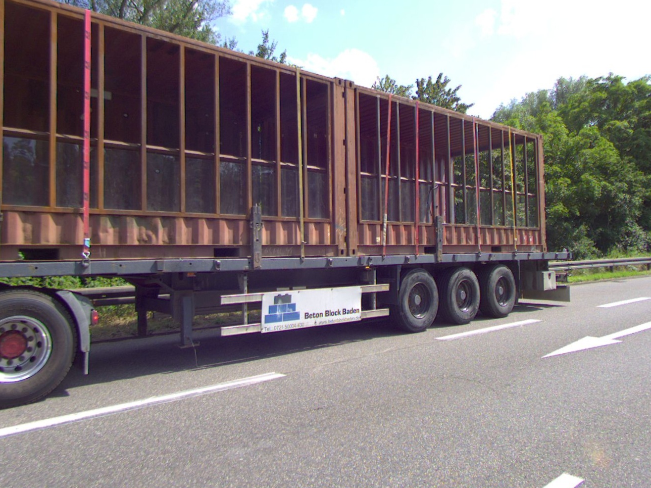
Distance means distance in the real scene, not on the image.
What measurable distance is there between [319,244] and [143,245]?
8.23 ft

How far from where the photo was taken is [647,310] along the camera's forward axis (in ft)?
34.9

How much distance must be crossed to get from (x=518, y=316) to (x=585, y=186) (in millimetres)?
21238

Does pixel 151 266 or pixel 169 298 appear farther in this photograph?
pixel 169 298

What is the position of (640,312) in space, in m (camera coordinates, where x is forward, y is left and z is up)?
(10.34, -6.43, -1.34)

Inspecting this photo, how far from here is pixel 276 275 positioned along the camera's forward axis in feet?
23.5

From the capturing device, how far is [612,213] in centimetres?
3169

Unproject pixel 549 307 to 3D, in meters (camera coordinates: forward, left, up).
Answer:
(11.30, -5.03, -1.37)

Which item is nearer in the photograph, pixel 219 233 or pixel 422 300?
pixel 219 233

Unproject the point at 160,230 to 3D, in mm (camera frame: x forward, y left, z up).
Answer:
(5491, 1868, 149)

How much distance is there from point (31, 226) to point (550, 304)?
1118cm

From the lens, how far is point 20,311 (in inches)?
179

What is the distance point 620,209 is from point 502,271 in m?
26.0

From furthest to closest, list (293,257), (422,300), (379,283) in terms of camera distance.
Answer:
(422,300) → (379,283) → (293,257)

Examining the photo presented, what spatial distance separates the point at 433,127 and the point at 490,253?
2.89 m

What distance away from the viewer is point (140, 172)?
773 cm

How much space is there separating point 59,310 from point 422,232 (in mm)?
5695

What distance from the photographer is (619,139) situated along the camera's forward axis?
35311 mm

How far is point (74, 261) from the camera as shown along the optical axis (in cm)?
490

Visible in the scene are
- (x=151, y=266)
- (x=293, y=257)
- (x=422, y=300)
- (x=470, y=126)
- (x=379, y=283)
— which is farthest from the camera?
(x=470, y=126)

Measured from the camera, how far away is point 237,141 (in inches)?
347

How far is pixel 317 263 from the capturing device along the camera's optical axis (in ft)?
22.6

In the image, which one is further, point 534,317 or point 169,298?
point 534,317
